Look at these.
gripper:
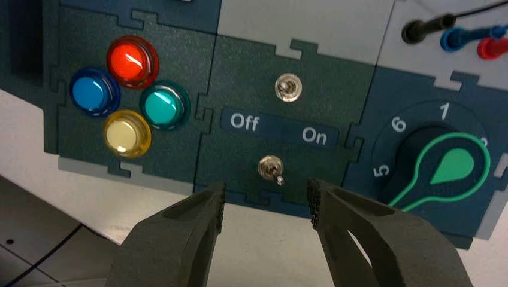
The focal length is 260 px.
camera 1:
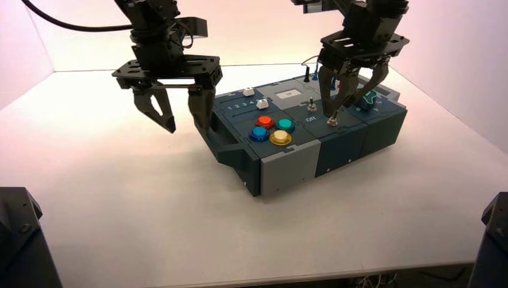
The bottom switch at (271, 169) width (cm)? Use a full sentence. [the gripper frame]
For the bottom switch at (271, 169), the width is 1.7 cm.
